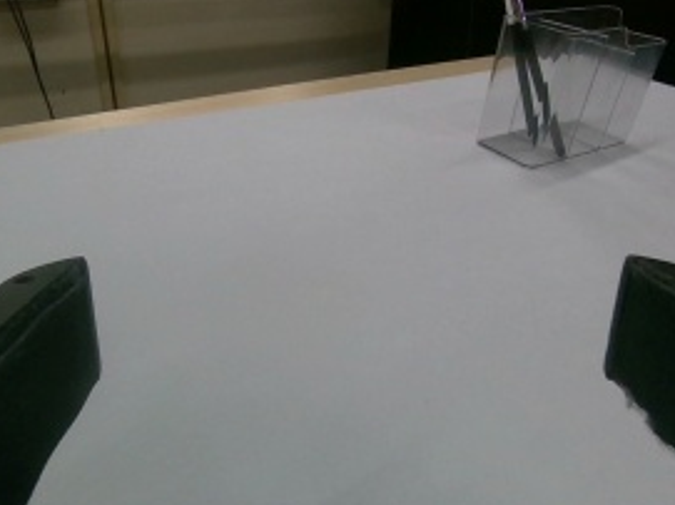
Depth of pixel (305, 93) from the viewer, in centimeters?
59.1
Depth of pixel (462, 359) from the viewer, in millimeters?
245
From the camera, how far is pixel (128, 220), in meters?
0.314
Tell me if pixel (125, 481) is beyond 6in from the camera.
Yes
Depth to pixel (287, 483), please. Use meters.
0.187
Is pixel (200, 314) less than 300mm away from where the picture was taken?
Yes
